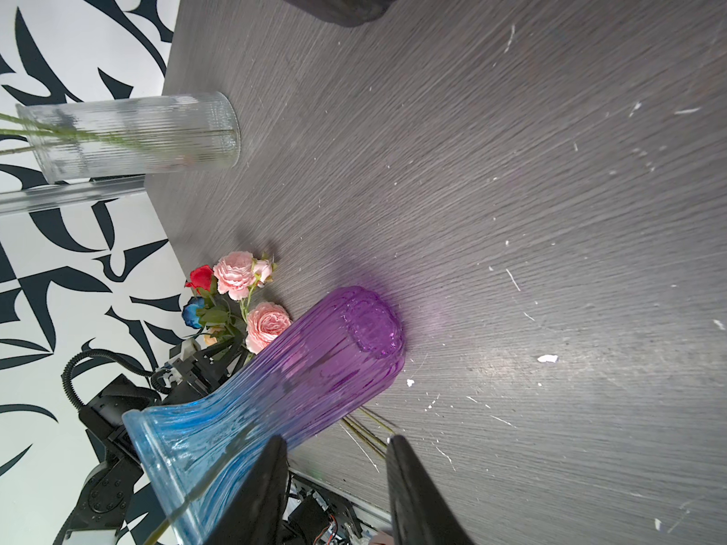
Operator: Distance between end-effector fingertips and the purple vase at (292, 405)?
Robot: 152 mm
